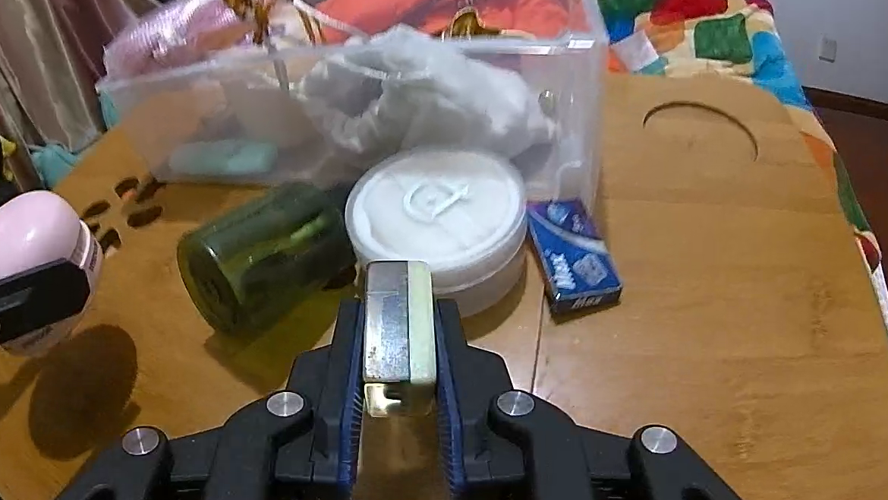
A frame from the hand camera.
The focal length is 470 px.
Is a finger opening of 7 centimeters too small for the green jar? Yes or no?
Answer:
No.
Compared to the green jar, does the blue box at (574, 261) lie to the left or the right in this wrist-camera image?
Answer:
Right.
